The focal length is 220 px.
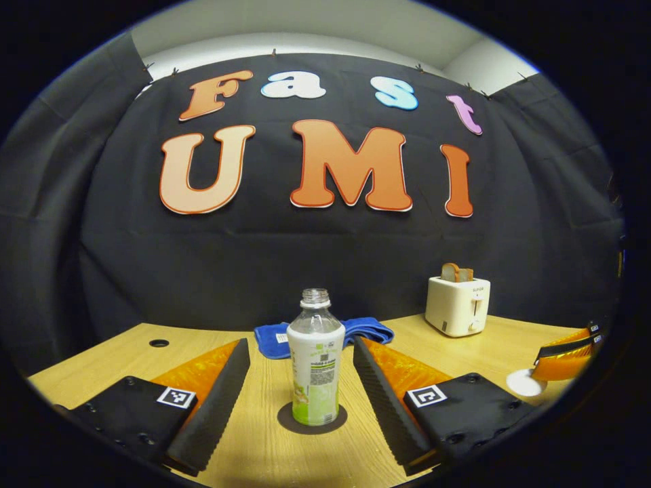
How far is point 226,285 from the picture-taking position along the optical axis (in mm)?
526

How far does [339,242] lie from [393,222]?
0.592ft

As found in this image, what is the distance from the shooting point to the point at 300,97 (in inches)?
22.39

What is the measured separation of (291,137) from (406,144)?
390mm

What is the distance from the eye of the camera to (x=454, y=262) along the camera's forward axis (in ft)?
2.082

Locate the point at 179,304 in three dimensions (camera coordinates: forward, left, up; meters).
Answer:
(0.486, 0.405, -0.195)

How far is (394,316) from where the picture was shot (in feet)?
2.103

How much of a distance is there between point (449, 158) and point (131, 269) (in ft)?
3.746

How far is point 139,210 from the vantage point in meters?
0.445

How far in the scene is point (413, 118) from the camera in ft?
2.194

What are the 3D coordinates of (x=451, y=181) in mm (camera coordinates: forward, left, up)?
(648, -452, 249)

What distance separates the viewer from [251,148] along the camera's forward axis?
1.728 ft

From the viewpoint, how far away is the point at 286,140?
0.551 metres

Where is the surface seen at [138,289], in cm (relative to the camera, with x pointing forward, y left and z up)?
(44.7, 54.1, -15.3)

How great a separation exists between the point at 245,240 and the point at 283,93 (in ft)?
1.915

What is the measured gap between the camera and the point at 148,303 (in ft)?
1.498

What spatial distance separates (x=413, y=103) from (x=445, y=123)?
6.47 inches

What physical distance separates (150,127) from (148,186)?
0.306m

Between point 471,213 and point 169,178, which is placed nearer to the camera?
point 169,178

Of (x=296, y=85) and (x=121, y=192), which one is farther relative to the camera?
(x=296, y=85)

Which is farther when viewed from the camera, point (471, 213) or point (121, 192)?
point (471, 213)
